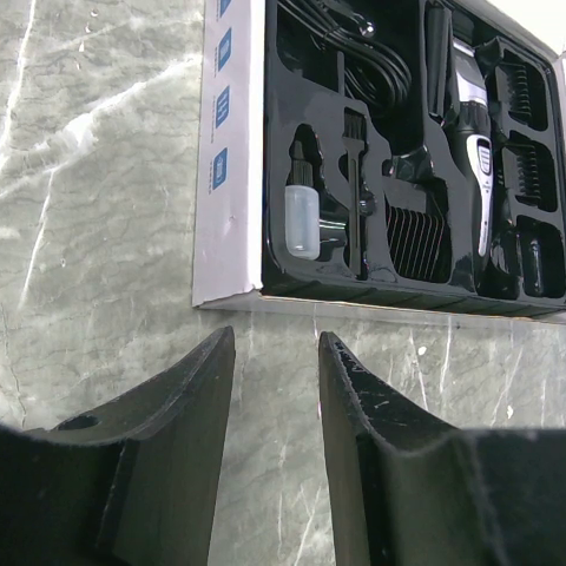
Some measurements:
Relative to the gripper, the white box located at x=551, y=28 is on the right.
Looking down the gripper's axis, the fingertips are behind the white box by 27.9 centimetres.
